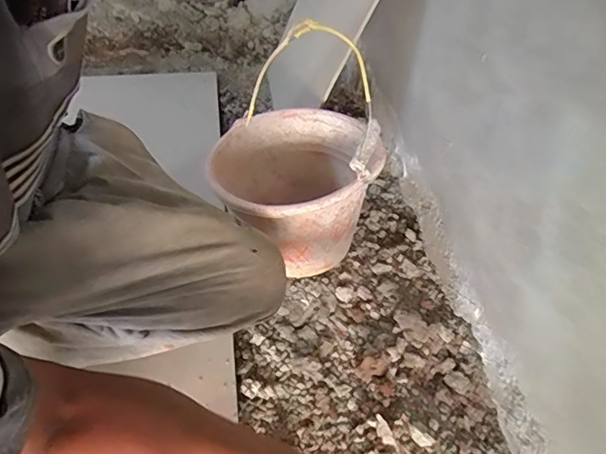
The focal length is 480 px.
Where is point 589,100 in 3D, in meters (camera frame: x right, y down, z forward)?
(0.258, -0.114, 0.428)

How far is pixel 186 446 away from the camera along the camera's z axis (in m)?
0.365

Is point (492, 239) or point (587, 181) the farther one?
point (492, 239)

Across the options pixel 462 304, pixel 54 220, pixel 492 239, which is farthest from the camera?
pixel 462 304

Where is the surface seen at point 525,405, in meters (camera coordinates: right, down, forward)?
(0.265, 0.213, 0.567)

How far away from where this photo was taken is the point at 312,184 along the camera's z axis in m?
0.883

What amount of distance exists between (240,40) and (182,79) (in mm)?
298

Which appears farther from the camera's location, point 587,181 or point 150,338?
point 150,338

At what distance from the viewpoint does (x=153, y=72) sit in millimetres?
1210

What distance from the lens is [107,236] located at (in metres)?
0.451

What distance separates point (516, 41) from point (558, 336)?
1.055 ft

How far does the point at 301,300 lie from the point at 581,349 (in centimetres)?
40.9

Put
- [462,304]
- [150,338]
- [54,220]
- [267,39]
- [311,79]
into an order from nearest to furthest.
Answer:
1. [54,220]
2. [150,338]
3. [462,304]
4. [311,79]
5. [267,39]

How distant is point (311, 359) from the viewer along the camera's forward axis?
0.697 m

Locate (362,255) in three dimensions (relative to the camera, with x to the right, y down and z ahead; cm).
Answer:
(10.2, 5.0, 82.5)

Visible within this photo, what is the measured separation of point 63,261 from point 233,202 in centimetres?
25.8

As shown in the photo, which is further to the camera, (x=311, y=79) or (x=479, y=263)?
(x=311, y=79)

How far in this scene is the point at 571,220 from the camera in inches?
18.19

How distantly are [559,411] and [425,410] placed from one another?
181mm

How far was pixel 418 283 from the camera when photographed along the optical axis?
2.539 ft

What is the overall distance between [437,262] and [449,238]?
60mm

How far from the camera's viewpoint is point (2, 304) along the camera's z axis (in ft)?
1.347

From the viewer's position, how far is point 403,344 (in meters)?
0.699
